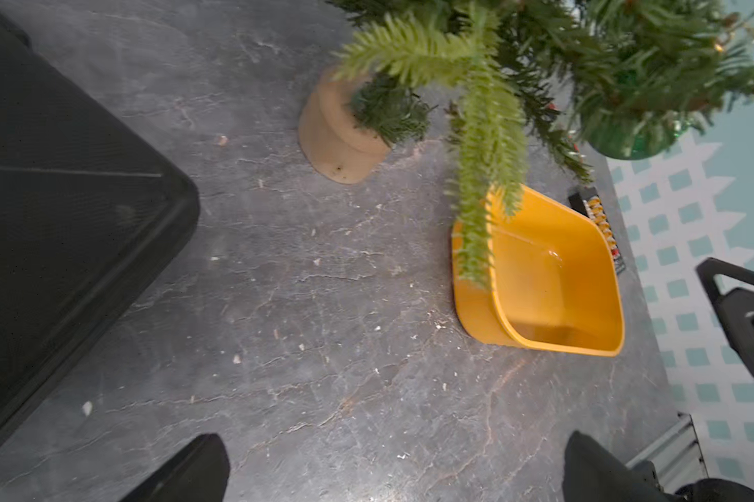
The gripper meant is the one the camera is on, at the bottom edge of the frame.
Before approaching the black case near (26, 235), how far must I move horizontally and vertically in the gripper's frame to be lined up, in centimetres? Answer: 15.0 left; 4.4 up
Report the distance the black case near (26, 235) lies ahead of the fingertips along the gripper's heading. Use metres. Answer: 0.075
